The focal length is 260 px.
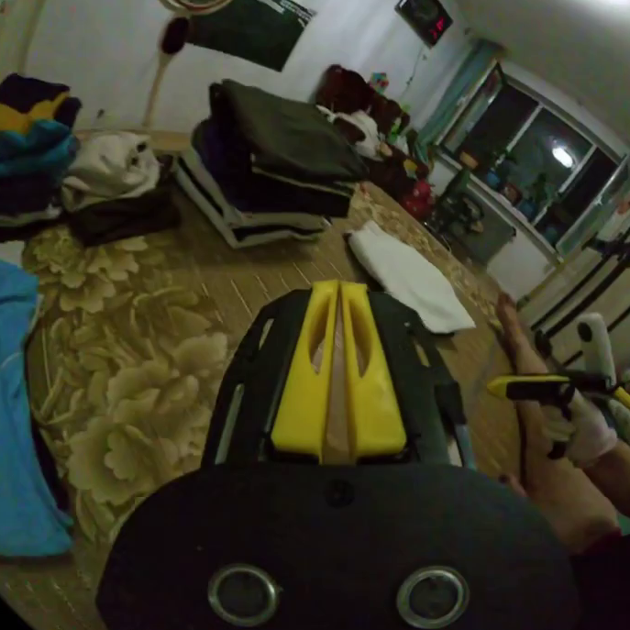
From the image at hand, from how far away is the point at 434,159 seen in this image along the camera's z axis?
3018mm

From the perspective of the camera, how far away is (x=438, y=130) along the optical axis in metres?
2.857

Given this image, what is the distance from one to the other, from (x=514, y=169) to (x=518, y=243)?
3.550 feet

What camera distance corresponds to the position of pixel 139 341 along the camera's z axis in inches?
13.48

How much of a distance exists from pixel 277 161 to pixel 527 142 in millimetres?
4065

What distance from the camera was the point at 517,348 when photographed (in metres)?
0.852

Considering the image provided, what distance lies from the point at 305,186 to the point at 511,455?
2.805 ft

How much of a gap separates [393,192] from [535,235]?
80.96 inches

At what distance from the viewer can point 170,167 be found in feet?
1.866

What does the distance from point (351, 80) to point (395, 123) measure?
3.069 ft

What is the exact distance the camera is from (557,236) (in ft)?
7.865

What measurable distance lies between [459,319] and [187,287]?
681mm

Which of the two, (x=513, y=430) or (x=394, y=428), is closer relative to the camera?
(x=394, y=428)

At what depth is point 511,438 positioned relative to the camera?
0.549 meters

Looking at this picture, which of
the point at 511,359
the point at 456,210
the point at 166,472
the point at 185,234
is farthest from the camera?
the point at 456,210

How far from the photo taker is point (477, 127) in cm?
260.3

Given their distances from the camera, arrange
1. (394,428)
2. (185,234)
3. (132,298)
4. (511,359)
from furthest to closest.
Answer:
1. (511,359)
2. (185,234)
3. (132,298)
4. (394,428)

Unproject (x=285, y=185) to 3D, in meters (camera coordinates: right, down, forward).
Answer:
(-0.064, -0.261, 0.484)

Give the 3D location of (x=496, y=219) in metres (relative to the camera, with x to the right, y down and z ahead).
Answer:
(2.362, -1.234, 2.691)

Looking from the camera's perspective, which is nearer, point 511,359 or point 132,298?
point 132,298

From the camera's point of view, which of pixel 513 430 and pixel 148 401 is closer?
pixel 148 401

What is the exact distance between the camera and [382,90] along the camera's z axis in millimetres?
2349

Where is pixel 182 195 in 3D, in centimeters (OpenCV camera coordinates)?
(-35.3, -30.0, 58.1)
